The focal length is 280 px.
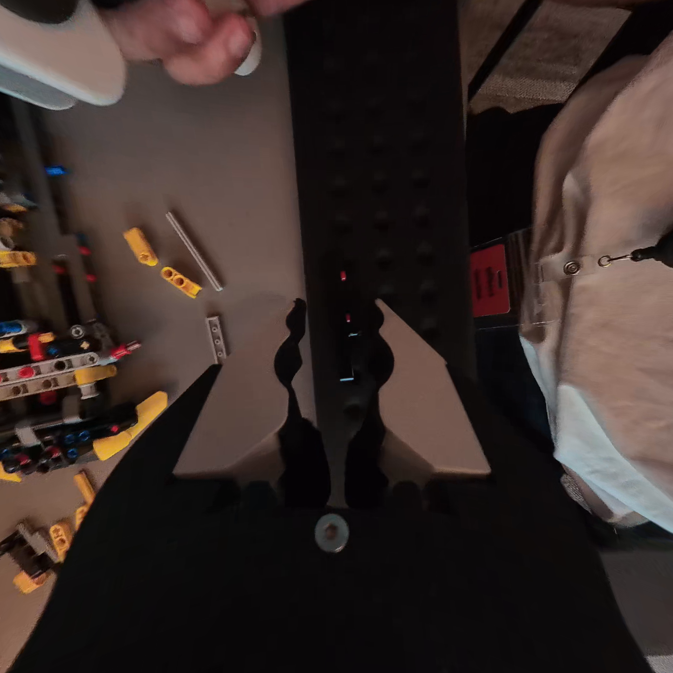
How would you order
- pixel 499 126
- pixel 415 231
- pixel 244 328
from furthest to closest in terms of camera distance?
pixel 499 126
pixel 244 328
pixel 415 231

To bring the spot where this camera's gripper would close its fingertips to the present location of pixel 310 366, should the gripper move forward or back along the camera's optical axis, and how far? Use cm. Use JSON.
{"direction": "forward", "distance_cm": 3.5}

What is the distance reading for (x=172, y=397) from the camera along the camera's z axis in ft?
0.59

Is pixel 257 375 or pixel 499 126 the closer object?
pixel 257 375

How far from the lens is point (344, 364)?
166mm

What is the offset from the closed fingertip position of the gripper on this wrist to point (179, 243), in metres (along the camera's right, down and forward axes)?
(-0.098, -0.044, 0.024)

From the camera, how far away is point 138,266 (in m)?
0.17

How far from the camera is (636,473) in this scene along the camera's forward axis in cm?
18.4

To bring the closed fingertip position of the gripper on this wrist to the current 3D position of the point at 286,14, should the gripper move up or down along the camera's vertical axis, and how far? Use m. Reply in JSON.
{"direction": "up", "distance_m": 0.171}

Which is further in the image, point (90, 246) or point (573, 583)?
point (90, 246)

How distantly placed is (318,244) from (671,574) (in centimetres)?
39.9

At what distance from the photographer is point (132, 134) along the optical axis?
0.562 ft

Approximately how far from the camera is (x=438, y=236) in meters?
0.16

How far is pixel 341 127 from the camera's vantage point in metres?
0.16

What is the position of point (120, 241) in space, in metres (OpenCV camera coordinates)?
(-0.133, -0.058, 0.174)

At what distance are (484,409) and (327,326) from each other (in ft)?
0.34

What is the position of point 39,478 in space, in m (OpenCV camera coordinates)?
(-0.186, 0.089, 0.176)

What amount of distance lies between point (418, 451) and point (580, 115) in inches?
11.74

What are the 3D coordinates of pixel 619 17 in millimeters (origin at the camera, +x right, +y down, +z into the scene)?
(900, -1014, 898)

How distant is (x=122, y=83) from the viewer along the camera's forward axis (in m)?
0.09

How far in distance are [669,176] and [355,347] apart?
0.20 meters

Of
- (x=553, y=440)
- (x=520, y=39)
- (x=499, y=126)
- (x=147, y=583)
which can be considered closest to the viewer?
(x=147, y=583)

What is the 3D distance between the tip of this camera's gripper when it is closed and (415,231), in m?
0.06

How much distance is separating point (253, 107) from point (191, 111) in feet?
0.12

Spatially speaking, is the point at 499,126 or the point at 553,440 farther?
the point at 499,126

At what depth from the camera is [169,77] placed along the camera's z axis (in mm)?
171

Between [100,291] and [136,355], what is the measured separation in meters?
0.04
